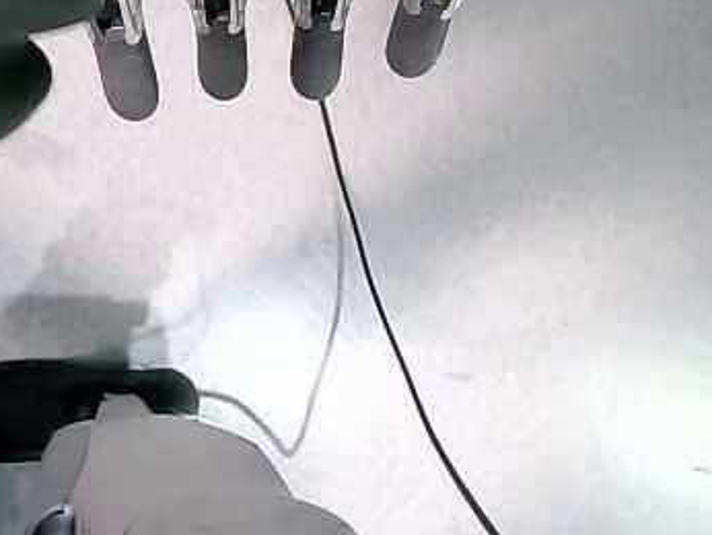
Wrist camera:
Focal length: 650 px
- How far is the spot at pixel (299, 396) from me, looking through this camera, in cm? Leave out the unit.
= 51.2
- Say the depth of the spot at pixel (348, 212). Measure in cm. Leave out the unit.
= 52.8
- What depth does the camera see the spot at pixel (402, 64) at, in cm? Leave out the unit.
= 17.2
